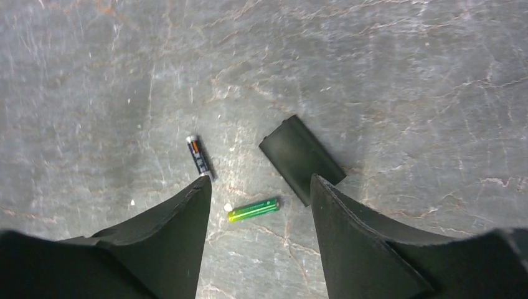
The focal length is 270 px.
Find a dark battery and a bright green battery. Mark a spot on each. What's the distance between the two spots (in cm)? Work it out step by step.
Dark battery: at (193, 140), depth ≈ 22.8 cm
Bright green battery: at (253, 210), depth ≈ 21.6 cm
Difference in the image plane ≈ 7.6 cm
Depth difference = 22.8 - 21.6 = 1.2 cm
Straight-line distance = sqrt(difference in the image plane^2 + depth difference^2) = sqrt(7.6^2 + 1.2^2) = 7.7 cm
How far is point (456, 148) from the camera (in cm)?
18.7
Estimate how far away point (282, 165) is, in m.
0.212
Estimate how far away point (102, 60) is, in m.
0.256
